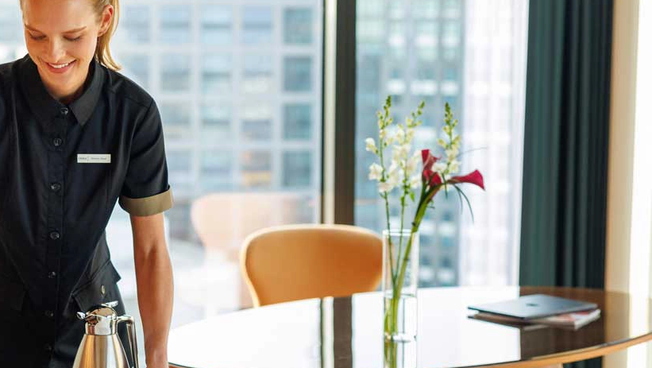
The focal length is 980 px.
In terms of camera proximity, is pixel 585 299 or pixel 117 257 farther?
pixel 117 257

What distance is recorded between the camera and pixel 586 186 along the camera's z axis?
403 cm

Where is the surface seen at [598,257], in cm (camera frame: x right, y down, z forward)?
(114, 31, 409)

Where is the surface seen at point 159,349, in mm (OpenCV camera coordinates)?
(-320, 317, 1870)

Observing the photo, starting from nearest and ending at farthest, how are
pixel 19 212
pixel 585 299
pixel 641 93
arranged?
pixel 19 212, pixel 585 299, pixel 641 93

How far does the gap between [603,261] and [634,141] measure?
0.55 metres

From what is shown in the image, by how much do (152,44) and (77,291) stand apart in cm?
212

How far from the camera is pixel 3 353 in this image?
6.63ft

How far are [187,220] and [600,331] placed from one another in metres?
2.01

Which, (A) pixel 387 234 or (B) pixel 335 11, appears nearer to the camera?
(A) pixel 387 234

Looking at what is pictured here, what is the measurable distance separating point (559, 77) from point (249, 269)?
1.56m

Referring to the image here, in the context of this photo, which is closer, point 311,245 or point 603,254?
point 311,245

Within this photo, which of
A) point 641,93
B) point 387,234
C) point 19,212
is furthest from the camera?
point 641,93

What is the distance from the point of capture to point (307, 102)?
163 inches

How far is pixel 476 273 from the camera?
4.23m

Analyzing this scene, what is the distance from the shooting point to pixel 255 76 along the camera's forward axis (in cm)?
409

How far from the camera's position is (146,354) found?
6.15 feet

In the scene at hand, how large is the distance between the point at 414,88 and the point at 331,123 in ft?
1.27

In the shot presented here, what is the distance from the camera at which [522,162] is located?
159 inches

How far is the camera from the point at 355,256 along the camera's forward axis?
11.1 feet

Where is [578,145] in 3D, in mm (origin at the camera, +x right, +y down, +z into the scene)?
(1039, -160, 4024)

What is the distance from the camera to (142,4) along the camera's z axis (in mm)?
3970

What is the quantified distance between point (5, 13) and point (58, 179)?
2190 mm
